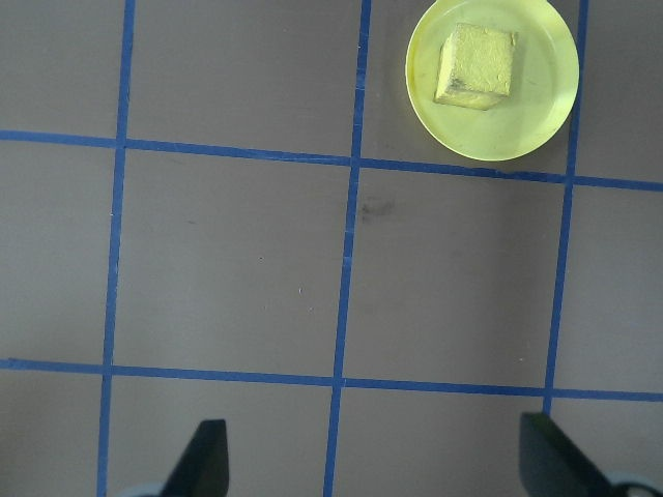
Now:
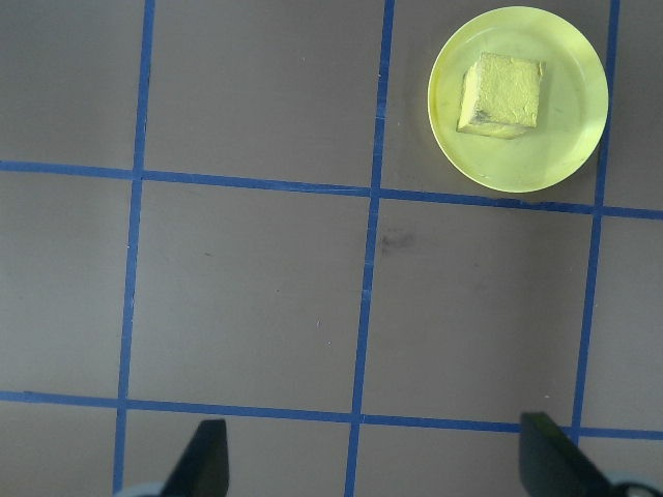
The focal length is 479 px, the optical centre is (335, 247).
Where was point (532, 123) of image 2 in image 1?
[506, 92]
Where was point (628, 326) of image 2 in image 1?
[598, 291]
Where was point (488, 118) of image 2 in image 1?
[463, 86]
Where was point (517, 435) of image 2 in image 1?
[493, 397]
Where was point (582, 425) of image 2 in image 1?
[555, 386]
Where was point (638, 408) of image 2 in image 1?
[608, 370]
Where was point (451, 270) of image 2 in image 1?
[429, 238]
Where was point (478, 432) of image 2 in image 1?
[455, 394]
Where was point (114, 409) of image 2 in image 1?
[99, 375]
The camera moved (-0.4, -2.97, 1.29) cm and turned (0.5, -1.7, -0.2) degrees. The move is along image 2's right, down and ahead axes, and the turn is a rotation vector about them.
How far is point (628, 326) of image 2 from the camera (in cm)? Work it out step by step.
Same point in image 1: (598, 291)
Lens distortion: small
Corrected for the turn = (598, 291) rotated by (-0.5, 1.7, 0.2) degrees = (617, 297)
Parallax in y = 297 − 326 = -29 px
Pixels from centre = 297 − 247 = 50 px
Depth = (focal length × move down − pixels from centre × move ahead) / parallax = (479 × (-2.97) − 50 × 1.29) / (-29) = (-1422.63 − 64.5) / (-29) = -1487.13 / (-29) = 51.3 cm
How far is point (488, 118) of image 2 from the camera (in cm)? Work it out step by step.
Same point in image 1: (463, 86)
Lens distortion: small
Corrected for the turn = (463, 86) rotated by (-0.5, 1.7, 0.2) degrees = (479, 90)
Parallax in y = 90 − 118 = -28 px
Pixels from centre = 90 − 247 = -157 px
Depth = (focal length × move down − pixels from centre × move ahead) / parallax = (479 × (-2.97) − (-157) × 1.29) / (-28) = (-1422.63 − (-202.53)) / (-28) = -1220.1 / (-28) = 43.6 cm
